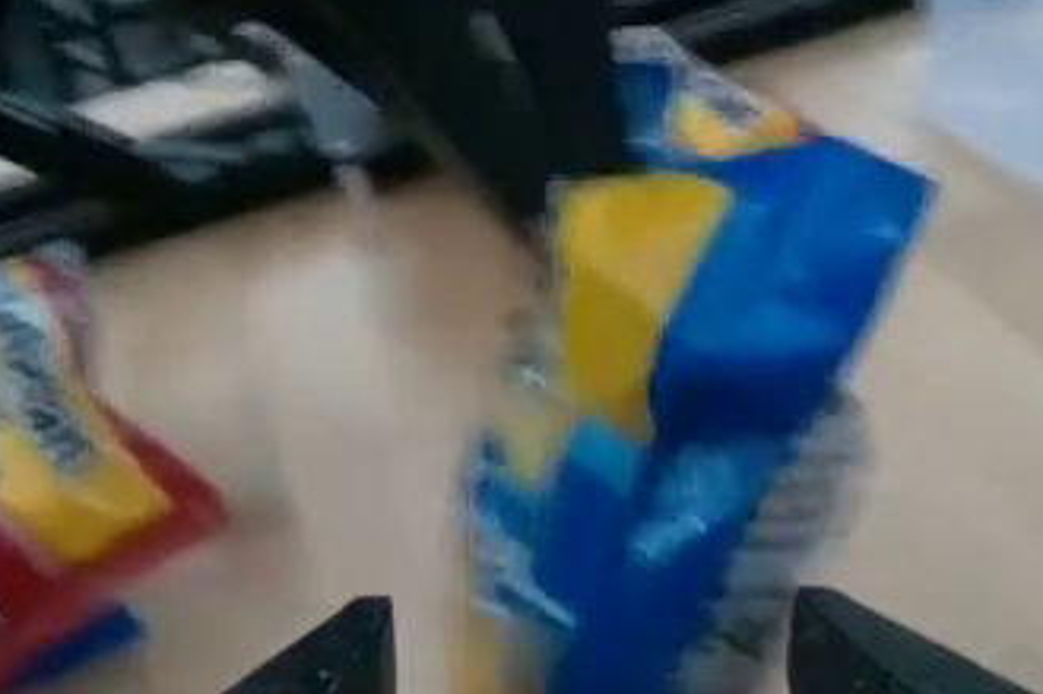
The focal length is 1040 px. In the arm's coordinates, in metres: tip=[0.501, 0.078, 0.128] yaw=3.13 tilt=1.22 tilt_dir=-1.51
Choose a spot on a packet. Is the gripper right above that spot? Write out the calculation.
Packet: at (660, 480)
Spot straight below the gripper: (594, 649)
Offset right in the image ≈ 0.009 m
Offset up in the image ≈ 0.002 m
Image right, in the arm's axes = (cos(yaw), sin(yaw)) = (cos(3.13), sin(3.13)) = (-1.000, 0.012)
Image up, in the arm's axes = (-sin(yaw), cos(yaw)) = (-0.012, -1.000)
Move = offset right · image right + offset up · image up = 0.009 · (-1.000, 0.012) + 0.002 · (-0.012, -1.000) = (-0.009, -0.002) m
Target = tip + move = (0.501, 0.078) + (-0.009, -0.002) = (0.492, 0.076) m
Distance to move = √((-0.009)² + (-0.002)²) = 0.009 m
Lined up (within 0.02 m)? 0.009 < 0.02, so yes
